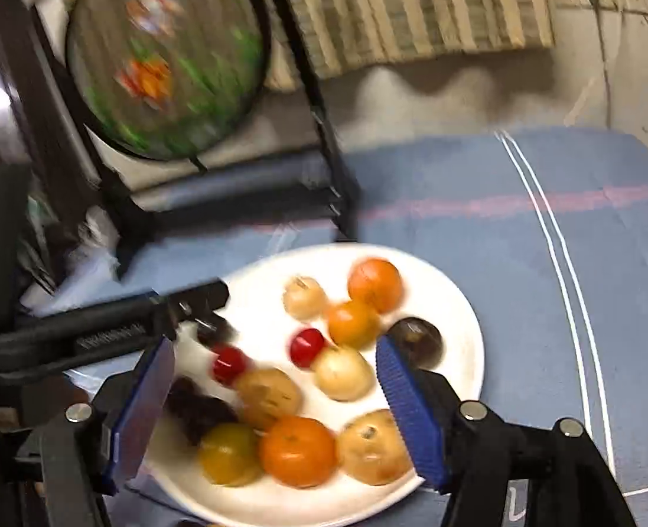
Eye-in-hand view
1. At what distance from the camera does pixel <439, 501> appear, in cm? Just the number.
16.7
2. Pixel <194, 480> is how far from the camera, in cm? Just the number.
19.2
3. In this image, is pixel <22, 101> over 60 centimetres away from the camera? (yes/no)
yes
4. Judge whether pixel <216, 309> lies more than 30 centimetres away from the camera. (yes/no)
no
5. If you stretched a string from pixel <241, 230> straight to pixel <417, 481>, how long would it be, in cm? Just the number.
40.1
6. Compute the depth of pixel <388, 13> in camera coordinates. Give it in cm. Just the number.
70.6
